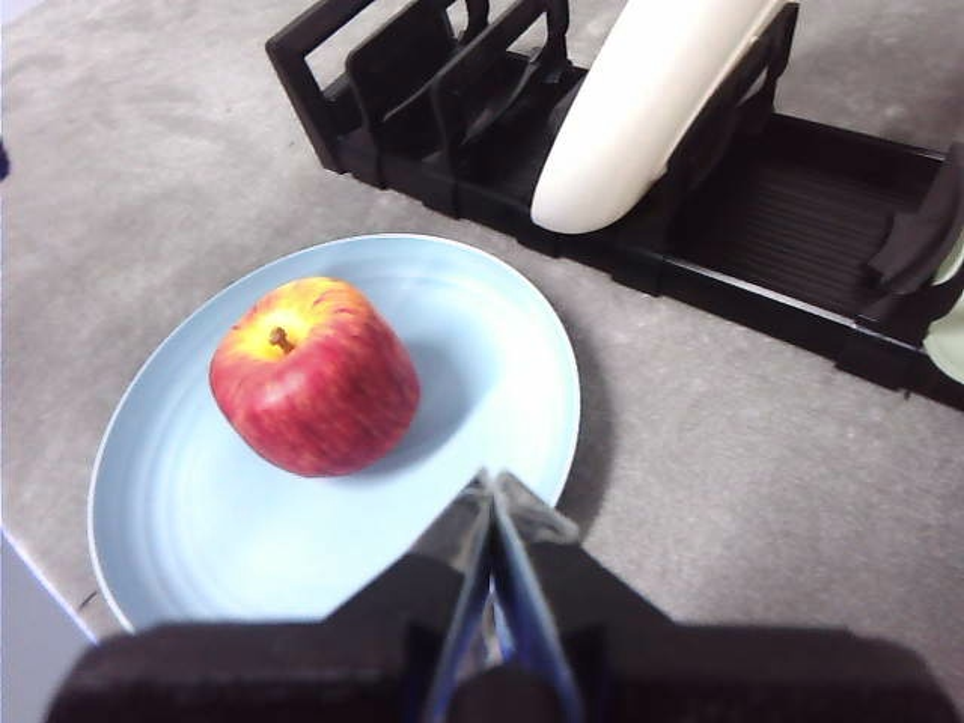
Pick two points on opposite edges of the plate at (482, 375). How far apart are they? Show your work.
Real size ≈ 20.4 cm
Opposite edges: (89, 539), (556, 313)
Size in the image = √((556 − 89)² + (539 − 313)²) = 519 px
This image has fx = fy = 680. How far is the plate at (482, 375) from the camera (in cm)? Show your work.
Depth = focal length × real size ÷ size in the image = 680 × 20.4 ÷ 519 = 26.7 cm
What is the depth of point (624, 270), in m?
0.307
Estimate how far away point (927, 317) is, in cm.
24.2
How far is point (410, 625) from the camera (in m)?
0.059
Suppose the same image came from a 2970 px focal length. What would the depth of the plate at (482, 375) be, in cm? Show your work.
Depth = focal length × real size ÷ size in the image = 2970 × 20.4 ÷ 519 = 116.7 cm
